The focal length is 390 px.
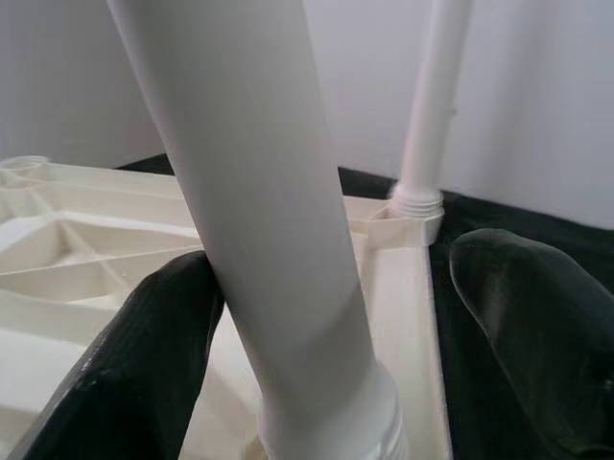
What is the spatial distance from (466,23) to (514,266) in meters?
0.33

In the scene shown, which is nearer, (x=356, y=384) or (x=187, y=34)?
(x=187, y=34)

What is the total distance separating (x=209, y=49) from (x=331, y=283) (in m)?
0.05

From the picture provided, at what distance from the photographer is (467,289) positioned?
0.286 feet

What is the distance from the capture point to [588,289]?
6.2 cm

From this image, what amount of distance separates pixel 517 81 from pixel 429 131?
0.18 metres

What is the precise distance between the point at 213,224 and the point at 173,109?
0.02 m

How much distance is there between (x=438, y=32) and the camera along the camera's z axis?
1.082 feet

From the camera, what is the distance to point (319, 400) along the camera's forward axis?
8.7 cm

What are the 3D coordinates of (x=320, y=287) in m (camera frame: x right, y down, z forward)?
(0.003, 0.013, 0.082)

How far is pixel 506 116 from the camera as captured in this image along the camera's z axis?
0.47 meters

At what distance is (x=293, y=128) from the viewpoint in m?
0.07

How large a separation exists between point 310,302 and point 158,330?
0.03 metres

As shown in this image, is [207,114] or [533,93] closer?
[207,114]

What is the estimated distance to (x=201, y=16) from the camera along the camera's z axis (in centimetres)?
5.9

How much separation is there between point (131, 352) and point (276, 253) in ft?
0.10

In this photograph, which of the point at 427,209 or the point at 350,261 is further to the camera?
the point at 427,209

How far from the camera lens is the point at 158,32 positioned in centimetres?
6.1

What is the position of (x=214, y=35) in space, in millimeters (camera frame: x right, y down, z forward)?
(-15, -30, 61)

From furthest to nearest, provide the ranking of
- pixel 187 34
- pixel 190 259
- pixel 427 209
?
pixel 427 209 → pixel 190 259 → pixel 187 34

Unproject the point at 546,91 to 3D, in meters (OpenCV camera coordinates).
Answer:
(0.271, -0.153, 0.441)

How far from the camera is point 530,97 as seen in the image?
1.482 ft

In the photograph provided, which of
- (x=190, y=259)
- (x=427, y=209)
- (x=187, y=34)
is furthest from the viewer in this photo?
(x=427, y=209)
